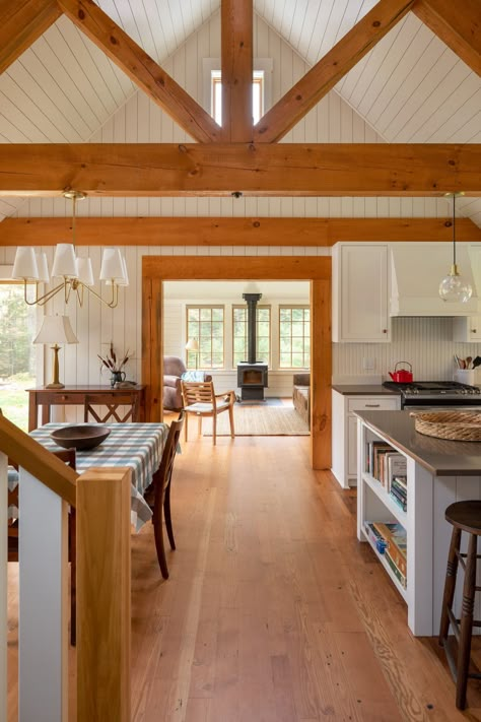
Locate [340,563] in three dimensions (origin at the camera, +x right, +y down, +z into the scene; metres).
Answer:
(0.61, 1.23, 2.94)

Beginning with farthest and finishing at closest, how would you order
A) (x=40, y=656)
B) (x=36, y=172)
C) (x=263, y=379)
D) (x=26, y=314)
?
(x=263, y=379) → (x=26, y=314) → (x=36, y=172) → (x=40, y=656)

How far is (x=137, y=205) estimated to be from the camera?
493 cm

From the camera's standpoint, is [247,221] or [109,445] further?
[247,221]

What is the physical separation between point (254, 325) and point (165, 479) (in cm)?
749

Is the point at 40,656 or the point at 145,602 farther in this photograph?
the point at 145,602

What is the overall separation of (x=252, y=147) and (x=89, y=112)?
2413 mm

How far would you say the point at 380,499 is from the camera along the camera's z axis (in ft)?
10.1

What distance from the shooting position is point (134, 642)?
7.09ft

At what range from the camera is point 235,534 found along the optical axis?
3354 mm

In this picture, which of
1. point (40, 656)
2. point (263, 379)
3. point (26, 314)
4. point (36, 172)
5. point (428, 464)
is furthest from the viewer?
point (263, 379)

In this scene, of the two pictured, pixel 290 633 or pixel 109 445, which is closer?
pixel 290 633

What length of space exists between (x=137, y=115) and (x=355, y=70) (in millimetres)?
2141

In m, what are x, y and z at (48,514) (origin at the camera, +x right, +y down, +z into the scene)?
(-0.34, 0.27, 0.84)

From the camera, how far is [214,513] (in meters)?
3.76

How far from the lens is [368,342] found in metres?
4.75

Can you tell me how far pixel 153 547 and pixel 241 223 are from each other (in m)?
3.22

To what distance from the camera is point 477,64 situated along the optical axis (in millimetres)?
2785

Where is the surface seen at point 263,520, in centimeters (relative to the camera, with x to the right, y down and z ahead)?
(17, 119, 362)

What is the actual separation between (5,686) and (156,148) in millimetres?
2800

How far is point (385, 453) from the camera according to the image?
9.50ft

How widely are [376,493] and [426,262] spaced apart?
2.59 metres

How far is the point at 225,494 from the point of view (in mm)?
4242
